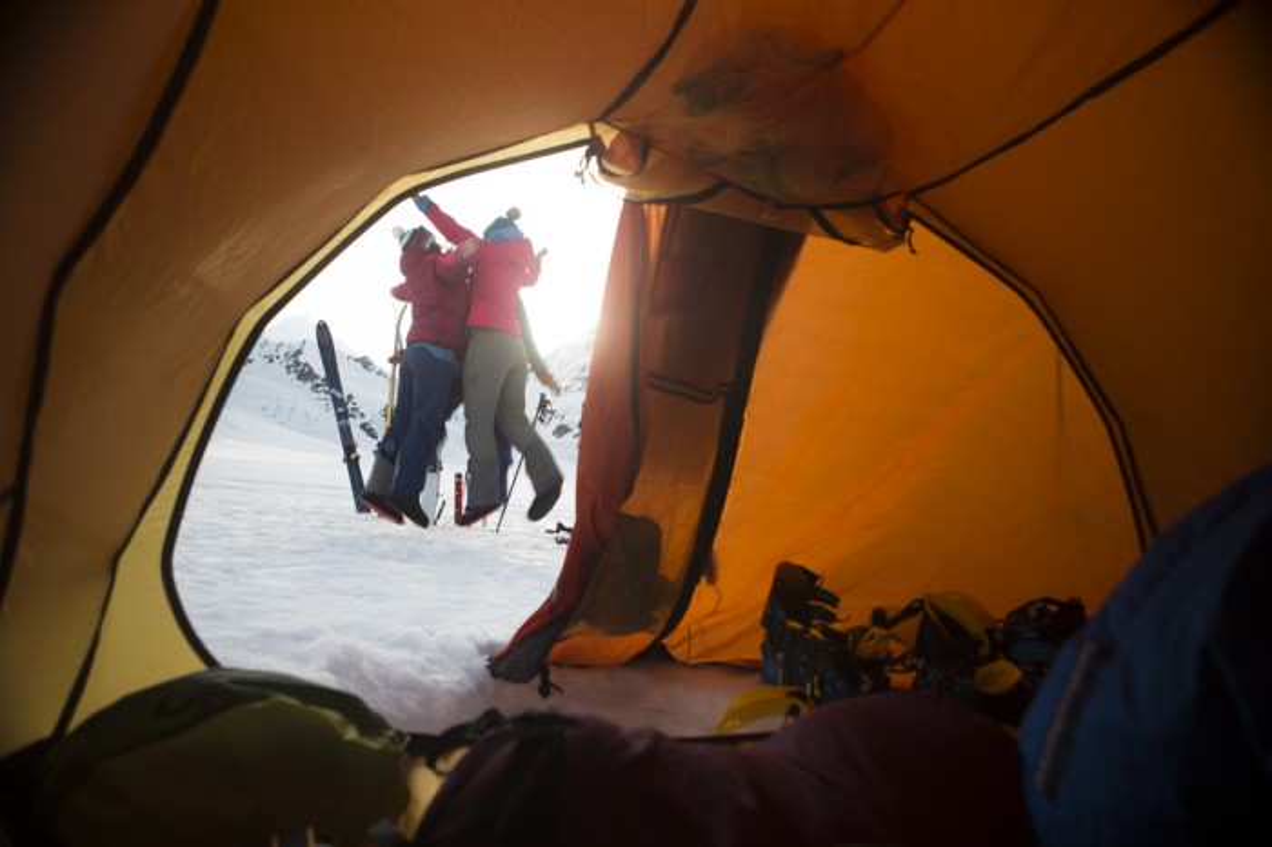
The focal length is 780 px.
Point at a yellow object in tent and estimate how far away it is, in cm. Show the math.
Location: (764, 707)
Edge pixels: (716, 724), (809, 697)
Size in the image = √((809 - 716)² + (724 - 697)²) = 97 px
Actual size ≈ 21.5 cm
Distance from the camera = focal length · actual size / size in the image = 780 · 21.5 / 97 = 172.9 cm
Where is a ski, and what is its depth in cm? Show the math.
Location: (340, 413)
Edge pixels: (320, 320), (362, 511)
Size in the image = √((362 - 320)² + (511 - 320)²) = 196 px
Actual size ≈ 120.5 cm
Distance from the camera = focal length · actual size / size in the image = 780 · 120.5 / 196 = 479.5 cm
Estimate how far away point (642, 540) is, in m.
2.001
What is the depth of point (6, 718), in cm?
127.9
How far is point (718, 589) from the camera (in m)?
2.214
